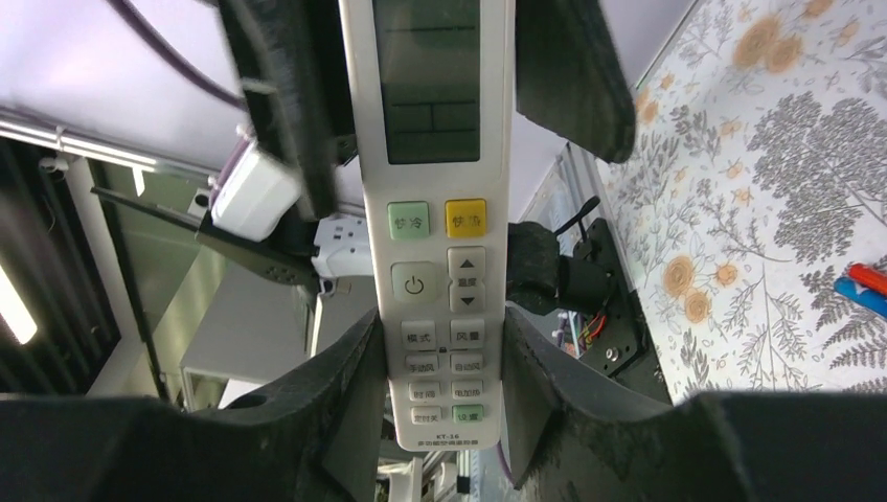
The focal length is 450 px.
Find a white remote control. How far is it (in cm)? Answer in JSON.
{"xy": [429, 47], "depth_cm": 9.5}
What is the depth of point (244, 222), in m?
0.423
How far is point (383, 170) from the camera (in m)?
0.107
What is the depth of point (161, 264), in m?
3.228
